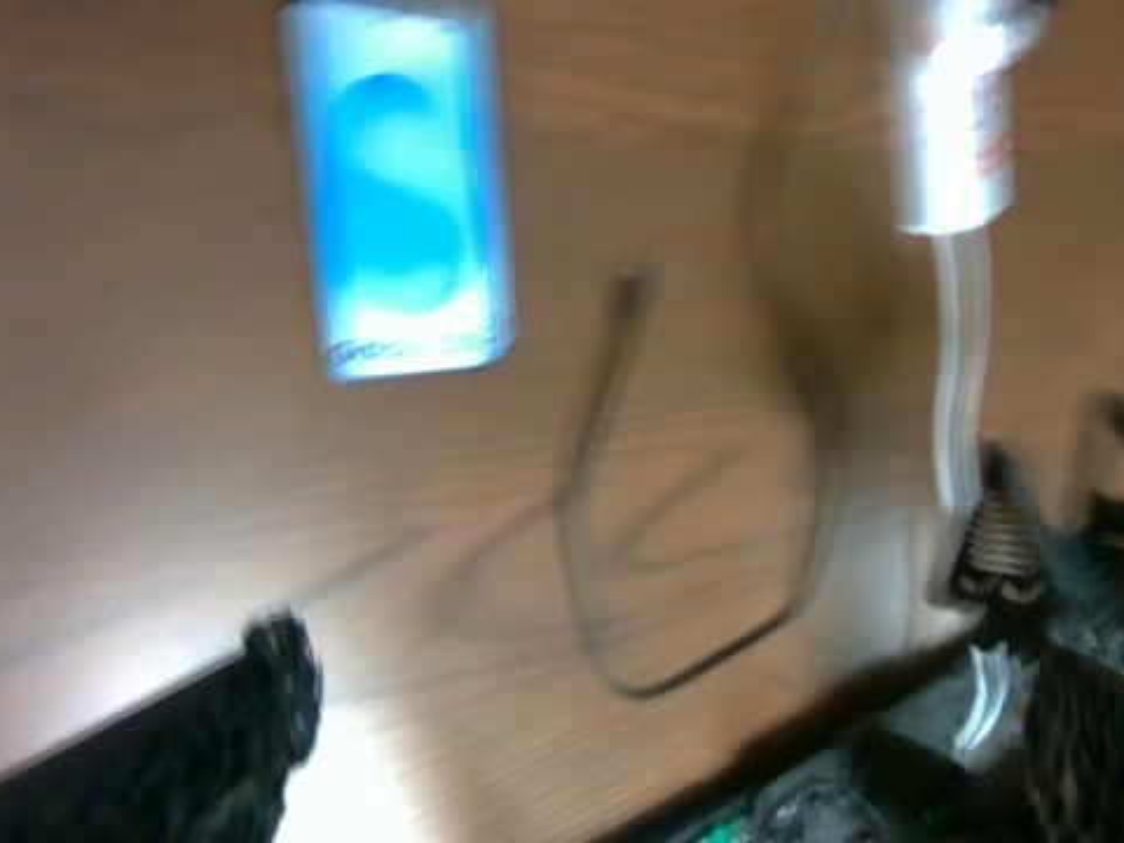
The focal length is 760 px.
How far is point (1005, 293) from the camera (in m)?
0.621
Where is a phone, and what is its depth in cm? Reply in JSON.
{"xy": [392, 59], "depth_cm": 32.4}
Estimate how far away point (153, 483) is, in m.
0.291
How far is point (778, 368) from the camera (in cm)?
47.8
